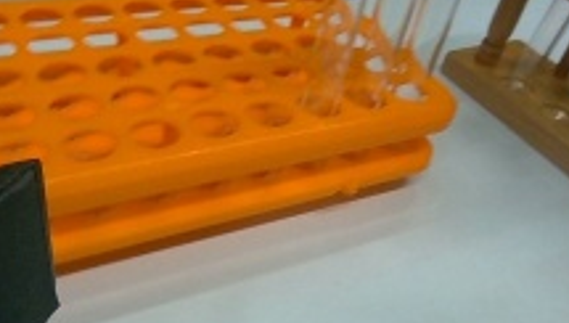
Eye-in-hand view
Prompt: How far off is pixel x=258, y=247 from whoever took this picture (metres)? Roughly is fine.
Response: approximately 0.23 metres

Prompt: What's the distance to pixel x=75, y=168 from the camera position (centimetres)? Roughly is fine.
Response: approximately 18 centimetres

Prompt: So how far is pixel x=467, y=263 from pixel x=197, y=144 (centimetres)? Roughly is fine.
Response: approximately 13 centimetres

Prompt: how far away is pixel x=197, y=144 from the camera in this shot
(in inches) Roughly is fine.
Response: approximately 8 inches

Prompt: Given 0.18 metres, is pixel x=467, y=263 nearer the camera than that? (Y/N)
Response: N

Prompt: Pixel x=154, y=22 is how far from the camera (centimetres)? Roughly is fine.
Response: approximately 26 centimetres

